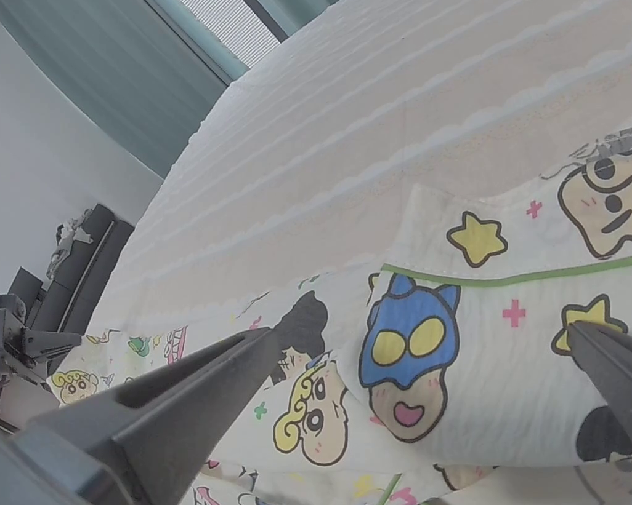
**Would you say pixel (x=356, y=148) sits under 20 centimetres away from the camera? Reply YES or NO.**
NO

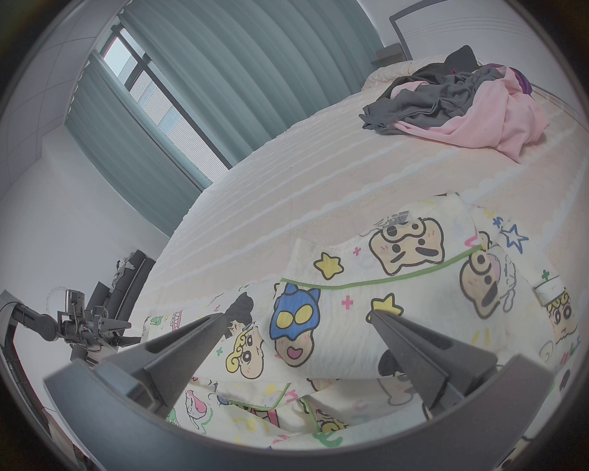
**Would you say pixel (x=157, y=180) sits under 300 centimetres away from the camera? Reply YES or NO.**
YES

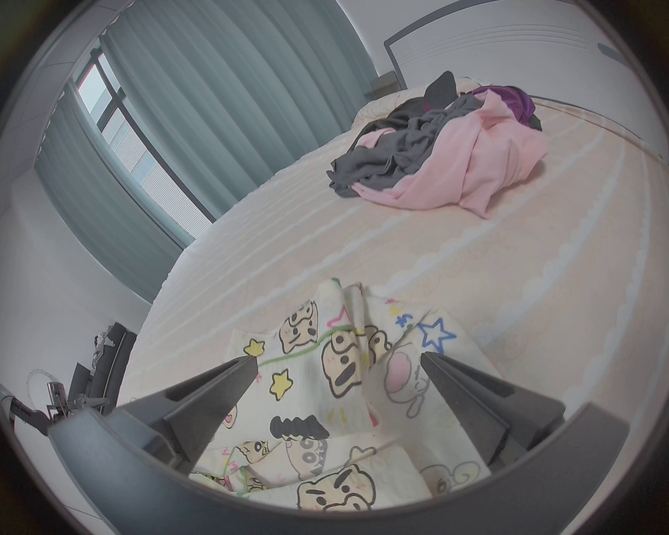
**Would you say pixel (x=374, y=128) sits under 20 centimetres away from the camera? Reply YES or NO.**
NO

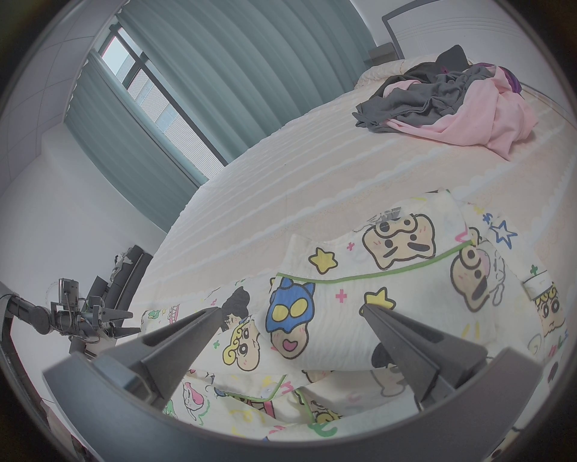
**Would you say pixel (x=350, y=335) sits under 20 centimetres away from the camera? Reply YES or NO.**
YES

